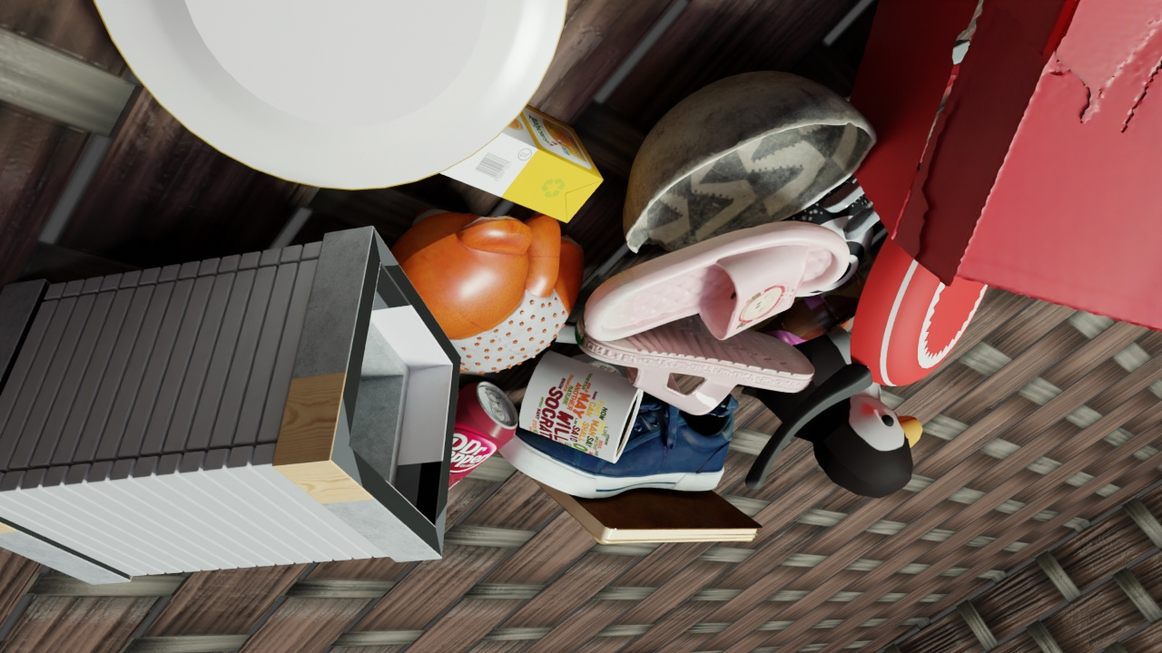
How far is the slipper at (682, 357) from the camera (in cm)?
74.5
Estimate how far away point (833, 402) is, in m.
0.807
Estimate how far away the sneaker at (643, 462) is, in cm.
84.3
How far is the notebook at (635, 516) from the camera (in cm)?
87.9
